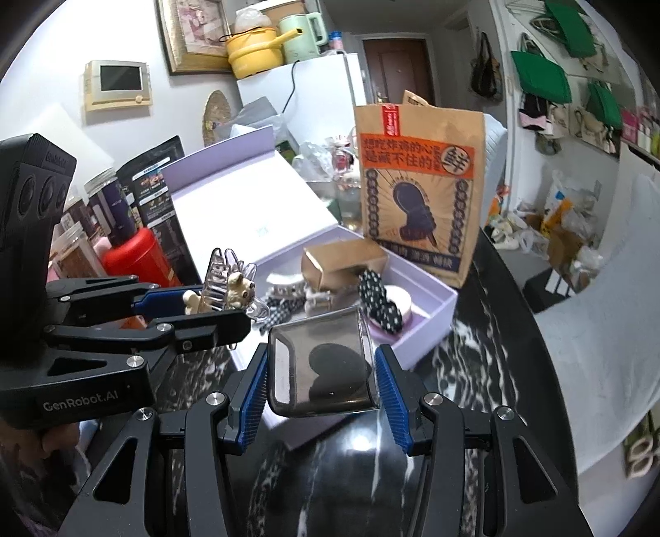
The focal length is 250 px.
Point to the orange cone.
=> This image doesn't seem to have an orange cone in it.
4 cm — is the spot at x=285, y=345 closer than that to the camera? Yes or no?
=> No.
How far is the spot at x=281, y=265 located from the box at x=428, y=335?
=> Straight-line distance, the spot at x=281, y=265 to the box at x=428, y=335: 22.7 cm.
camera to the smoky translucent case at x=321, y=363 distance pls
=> The picture puts the smoky translucent case at x=321, y=363 at a depth of 9.6 cm.
